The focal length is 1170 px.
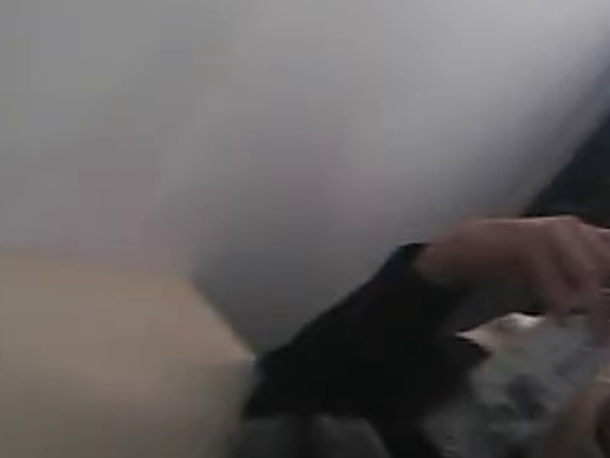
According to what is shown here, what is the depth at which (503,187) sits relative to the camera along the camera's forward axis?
1.567 metres

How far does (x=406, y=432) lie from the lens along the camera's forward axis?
0.990m

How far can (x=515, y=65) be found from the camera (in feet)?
4.454

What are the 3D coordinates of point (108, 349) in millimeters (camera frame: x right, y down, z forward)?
(-176, 107, 1052)

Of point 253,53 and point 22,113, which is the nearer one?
point 22,113

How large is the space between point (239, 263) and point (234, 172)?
164 mm

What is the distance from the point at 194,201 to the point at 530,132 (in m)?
0.529

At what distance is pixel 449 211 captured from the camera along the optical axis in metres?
1.522

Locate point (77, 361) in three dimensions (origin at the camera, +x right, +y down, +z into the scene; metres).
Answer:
(-0.192, 0.111, 0.993)

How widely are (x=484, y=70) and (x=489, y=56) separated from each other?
20 mm

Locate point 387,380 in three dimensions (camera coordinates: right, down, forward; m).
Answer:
(0.071, 0.131, 1.021)

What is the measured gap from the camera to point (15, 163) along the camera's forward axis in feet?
3.199

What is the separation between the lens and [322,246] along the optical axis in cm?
139.2

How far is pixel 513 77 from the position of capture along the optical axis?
1372 millimetres

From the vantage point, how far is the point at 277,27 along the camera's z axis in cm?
105.2

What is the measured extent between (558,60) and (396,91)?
0.273 m

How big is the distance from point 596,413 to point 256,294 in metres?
0.482

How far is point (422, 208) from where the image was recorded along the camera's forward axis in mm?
1472

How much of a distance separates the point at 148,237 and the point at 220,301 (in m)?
0.198
